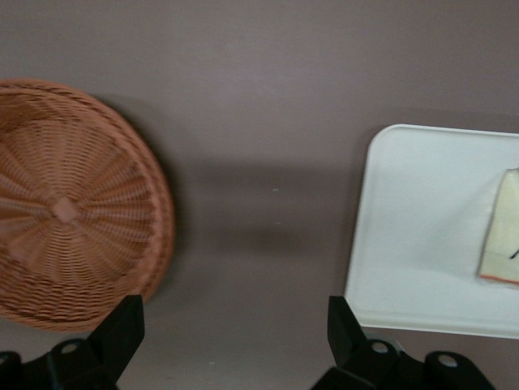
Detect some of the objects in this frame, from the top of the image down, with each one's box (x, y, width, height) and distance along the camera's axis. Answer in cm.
brown wicker basket: [0, 80, 174, 252]; 39.4 cm
white plastic tray: [345, 124, 174, 214]; 38.4 cm

